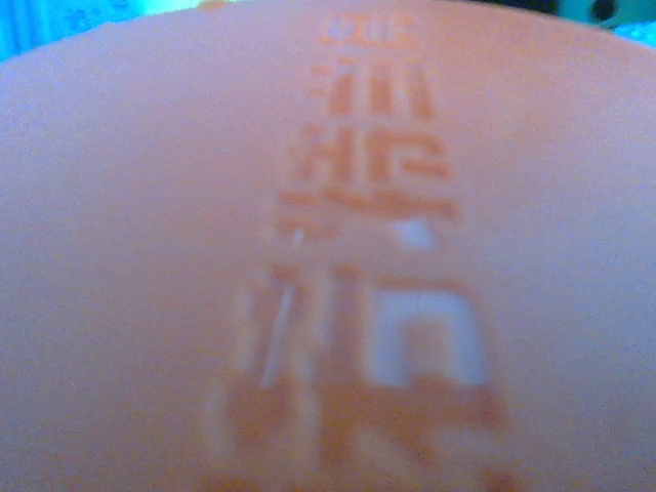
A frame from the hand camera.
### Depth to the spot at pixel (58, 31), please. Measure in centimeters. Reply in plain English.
Along the camera's viewing axis, the spot at pixel (58, 31) is 58.0 centimeters out.

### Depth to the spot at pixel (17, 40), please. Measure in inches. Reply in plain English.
Along the camera's viewing axis, the spot at pixel (17, 40) is 22.5 inches out.

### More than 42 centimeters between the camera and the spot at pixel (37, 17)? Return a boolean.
True

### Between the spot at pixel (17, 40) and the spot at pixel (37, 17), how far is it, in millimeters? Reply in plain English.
The Euclidean distance from the spot at pixel (37, 17) to the spot at pixel (17, 40) measures 43 millimeters.

